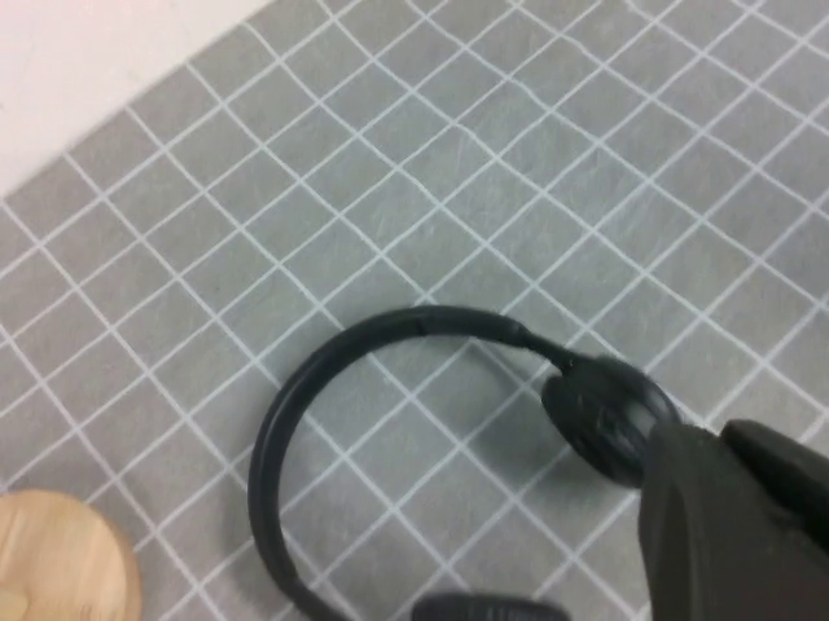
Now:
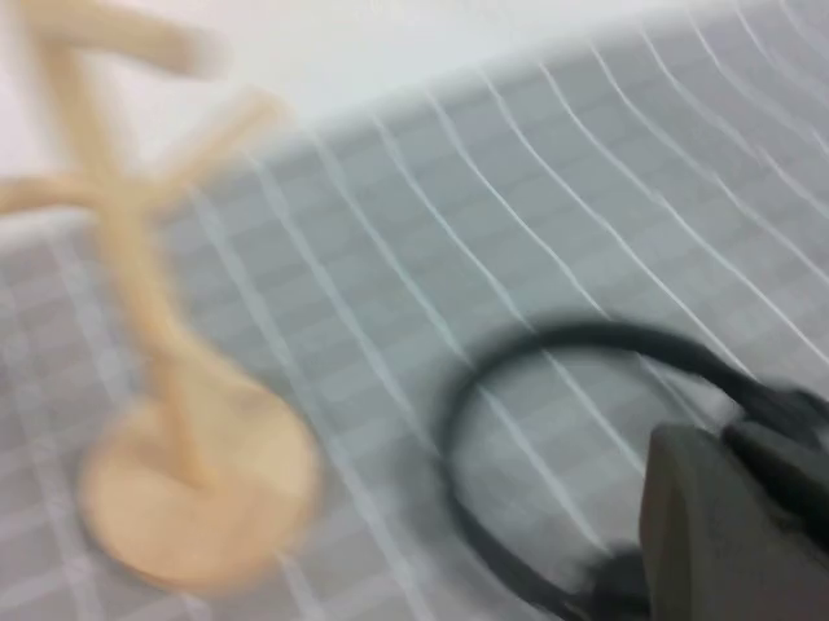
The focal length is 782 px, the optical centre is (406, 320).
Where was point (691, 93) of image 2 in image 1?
out of view
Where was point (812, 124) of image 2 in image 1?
out of view
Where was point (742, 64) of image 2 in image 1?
out of view
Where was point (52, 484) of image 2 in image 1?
out of view
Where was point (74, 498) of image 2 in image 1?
out of view
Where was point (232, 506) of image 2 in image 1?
out of view
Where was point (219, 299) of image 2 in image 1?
out of view
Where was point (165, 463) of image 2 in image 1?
out of view
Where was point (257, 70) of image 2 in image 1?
out of view
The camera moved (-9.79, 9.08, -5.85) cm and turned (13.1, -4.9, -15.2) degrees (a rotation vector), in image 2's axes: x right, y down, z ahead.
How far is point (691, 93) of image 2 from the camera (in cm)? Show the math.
Same point in image 1: out of view, so can't triangulate
Estimated depth: about 66.0 cm
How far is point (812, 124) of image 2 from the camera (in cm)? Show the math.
Same point in image 1: out of view, so can't triangulate
Estimated depth: about 62.5 cm
